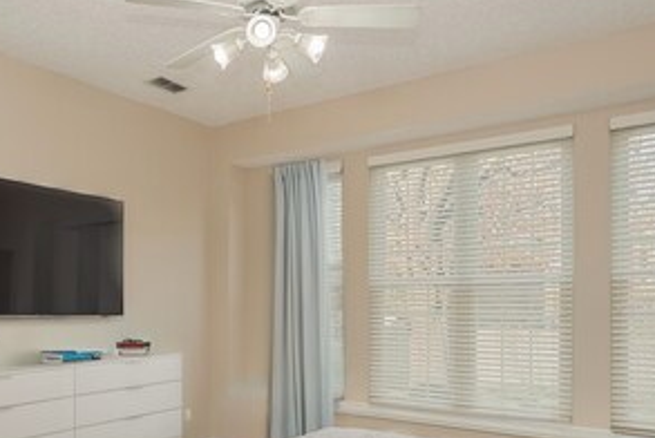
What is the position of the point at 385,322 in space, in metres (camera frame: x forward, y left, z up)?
(5.03, -0.43, -0.84)

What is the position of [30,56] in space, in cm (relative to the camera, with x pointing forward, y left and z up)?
(401, 198, 107)

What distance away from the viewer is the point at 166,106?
513 cm

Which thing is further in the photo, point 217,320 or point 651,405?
point 217,320

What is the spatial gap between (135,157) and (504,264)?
2.90m

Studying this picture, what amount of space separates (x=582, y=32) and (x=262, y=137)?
2.41m

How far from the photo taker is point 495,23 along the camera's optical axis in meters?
3.96

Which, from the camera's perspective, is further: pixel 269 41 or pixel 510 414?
pixel 510 414

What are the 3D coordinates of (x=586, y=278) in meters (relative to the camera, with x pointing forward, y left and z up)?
(4.36, -1.61, -0.42)

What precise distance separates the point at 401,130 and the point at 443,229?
2.60 ft

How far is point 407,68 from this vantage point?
4.54 meters

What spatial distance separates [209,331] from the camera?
5.54 m

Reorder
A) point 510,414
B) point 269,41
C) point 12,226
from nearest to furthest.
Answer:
point 269,41 < point 12,226 < point 510,414

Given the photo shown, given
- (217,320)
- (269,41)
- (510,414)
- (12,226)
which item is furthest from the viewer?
(217,320)

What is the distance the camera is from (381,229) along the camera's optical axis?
514 cm

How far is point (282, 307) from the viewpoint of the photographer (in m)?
5.24

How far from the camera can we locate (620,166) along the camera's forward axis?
446cm

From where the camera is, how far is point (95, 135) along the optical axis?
460 cm

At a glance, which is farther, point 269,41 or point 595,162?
point 595,162

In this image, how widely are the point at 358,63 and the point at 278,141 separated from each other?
115 centimetres

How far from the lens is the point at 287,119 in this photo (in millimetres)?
5301

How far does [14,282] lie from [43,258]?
283mm

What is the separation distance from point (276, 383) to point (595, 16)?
10.9ft
